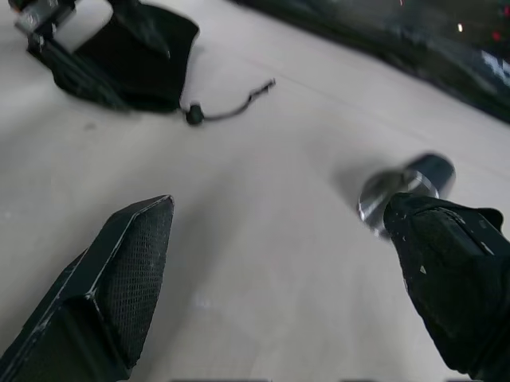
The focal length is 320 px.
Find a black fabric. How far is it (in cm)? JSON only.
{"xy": [452, 247], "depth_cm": 6.8}
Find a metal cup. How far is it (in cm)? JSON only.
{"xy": [429, 175], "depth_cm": 23.3}
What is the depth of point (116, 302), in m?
0.063
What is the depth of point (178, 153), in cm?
24.5
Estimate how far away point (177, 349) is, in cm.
15.3
